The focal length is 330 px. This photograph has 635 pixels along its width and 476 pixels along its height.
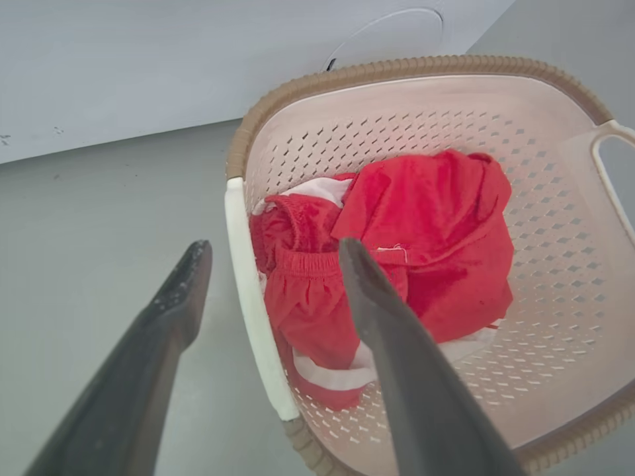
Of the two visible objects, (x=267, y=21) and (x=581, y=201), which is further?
(x=581, y=201)

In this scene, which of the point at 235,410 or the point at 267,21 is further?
the point at 235,410

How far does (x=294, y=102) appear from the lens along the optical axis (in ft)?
0.686

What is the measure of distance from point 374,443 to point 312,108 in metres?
0.226

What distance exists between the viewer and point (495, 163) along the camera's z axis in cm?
32.6

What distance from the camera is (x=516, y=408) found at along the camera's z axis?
22.7cm

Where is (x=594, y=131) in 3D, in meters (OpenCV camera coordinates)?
(0.219, -0.085, 0.268)

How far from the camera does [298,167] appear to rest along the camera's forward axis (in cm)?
28.9

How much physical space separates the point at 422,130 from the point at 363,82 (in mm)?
101

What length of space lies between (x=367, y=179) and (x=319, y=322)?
142 millimetres

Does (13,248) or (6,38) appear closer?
(6,38)

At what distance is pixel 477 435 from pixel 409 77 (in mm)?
238

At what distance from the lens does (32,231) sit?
0.908ft

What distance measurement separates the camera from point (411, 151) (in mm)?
333

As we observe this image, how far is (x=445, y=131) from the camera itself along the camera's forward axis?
31.1cm

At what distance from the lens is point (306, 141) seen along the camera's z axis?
25.9cm

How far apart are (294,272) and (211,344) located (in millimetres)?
119

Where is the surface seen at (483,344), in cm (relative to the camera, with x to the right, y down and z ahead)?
(15.3, 9.8, 31.7)

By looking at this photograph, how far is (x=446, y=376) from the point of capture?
6.2cm

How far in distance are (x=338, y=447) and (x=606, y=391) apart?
0.565 feet

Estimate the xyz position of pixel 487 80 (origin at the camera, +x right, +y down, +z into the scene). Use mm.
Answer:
(130, -121, 255)
